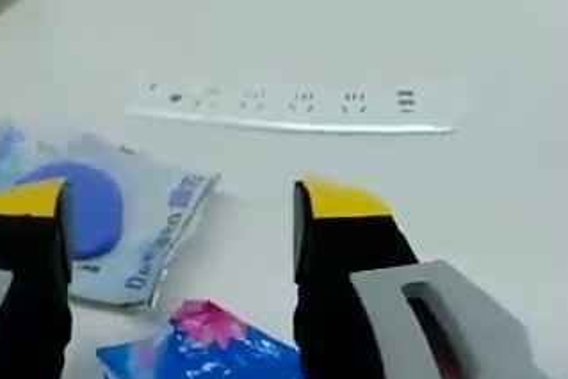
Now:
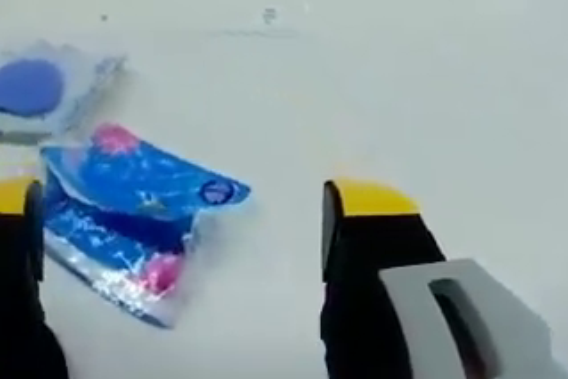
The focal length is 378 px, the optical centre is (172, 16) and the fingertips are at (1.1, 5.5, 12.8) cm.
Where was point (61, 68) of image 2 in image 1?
[119, 179]
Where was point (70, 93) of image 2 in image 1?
[135, 227]
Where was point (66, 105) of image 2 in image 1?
[132, 253]
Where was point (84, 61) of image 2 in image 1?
[150, 175]
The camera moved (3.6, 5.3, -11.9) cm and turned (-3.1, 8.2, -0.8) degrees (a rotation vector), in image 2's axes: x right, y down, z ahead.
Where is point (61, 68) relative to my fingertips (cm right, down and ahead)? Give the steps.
Match in image 1: (119, 179)
Lens distortion: too large to triangulate
Depth ≈ 36.2 cm
Right of the camera ≈ -11.0 cm
Down from the camera ≈ 5.2 cm
From the fingertips = (right, down, depth) - fingertips = (-11.0, 5.2, 36.2) - (1.1, 5.5, 12.8) = (-12.1, -0.3, 23.4) cm
Between the fingers? no
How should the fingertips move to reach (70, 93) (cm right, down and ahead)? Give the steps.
Match in image 1: (135, 227)
Lens distortion: too large to triangulate
Depth ≈ 33.0 cm
Right of the camera ≈ -9.3 cm
Down from the camera ≈ 7.0 cm
From the fingertips = (right, down, depth) - fingertips = (-9.3, 7.0, 33.0) - (1.1, 5.5, 12.8) = (-10.4, 1.5, 20.2) cm
Between the fingers? no
